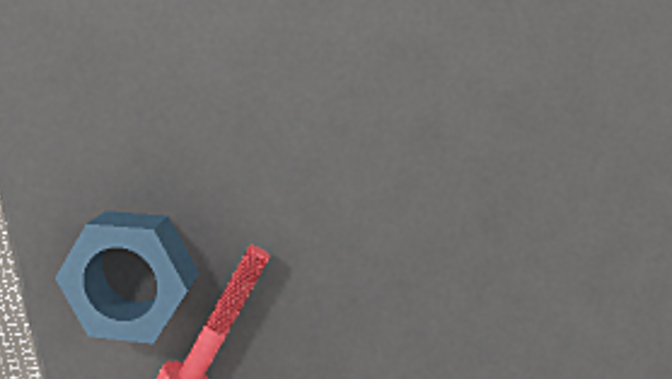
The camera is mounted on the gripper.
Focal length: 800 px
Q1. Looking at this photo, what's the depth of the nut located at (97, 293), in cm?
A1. About 13.0 cm

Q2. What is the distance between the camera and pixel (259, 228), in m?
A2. About 0.133 m

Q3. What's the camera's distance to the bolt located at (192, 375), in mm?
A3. About 131 mm

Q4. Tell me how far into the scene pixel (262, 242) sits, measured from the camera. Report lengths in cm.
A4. About 13.3 cm

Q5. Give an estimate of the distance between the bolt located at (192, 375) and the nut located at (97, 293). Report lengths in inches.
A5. About 0.8 in

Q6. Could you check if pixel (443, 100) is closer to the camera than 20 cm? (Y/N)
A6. Y

